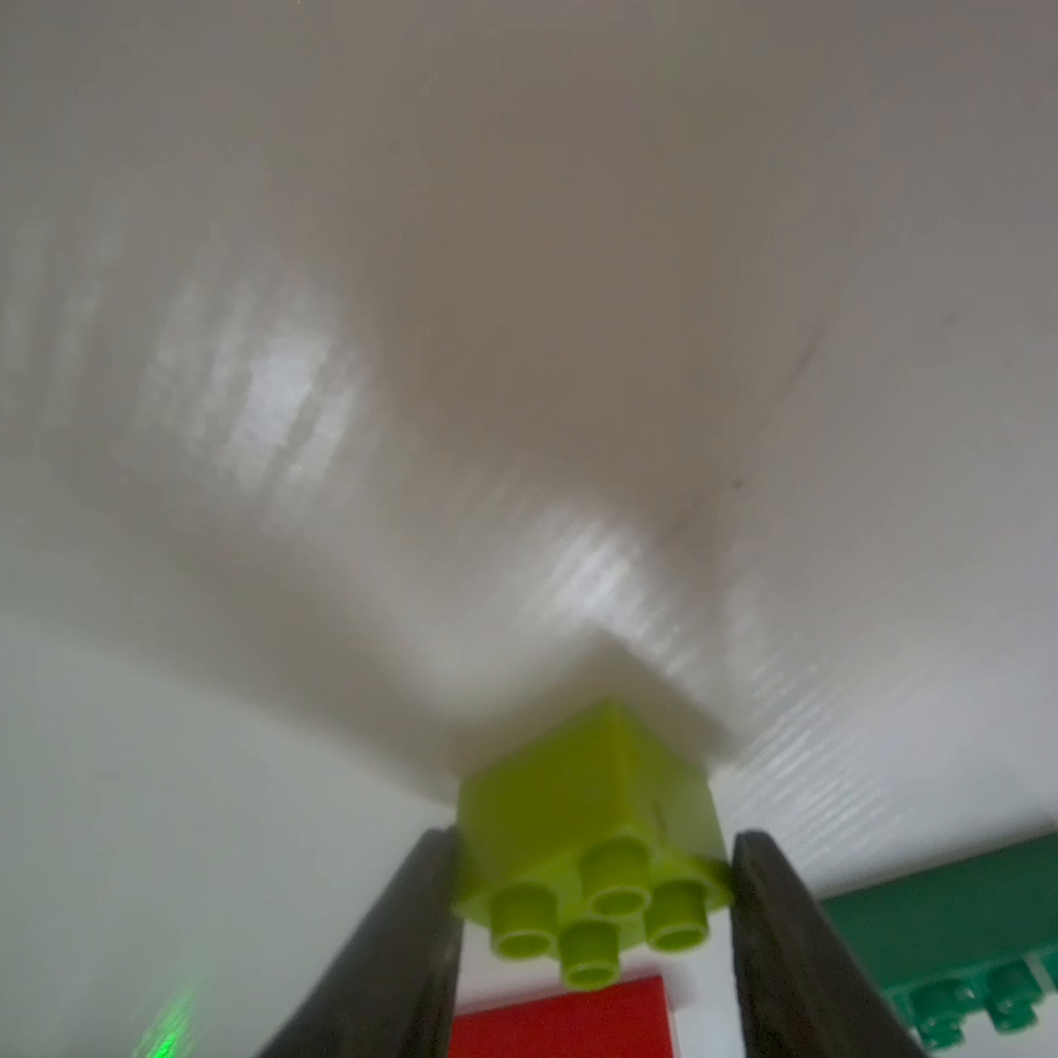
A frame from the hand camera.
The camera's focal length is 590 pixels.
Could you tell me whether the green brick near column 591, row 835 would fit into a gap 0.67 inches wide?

nope

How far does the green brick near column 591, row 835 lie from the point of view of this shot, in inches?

around 3.1 inches

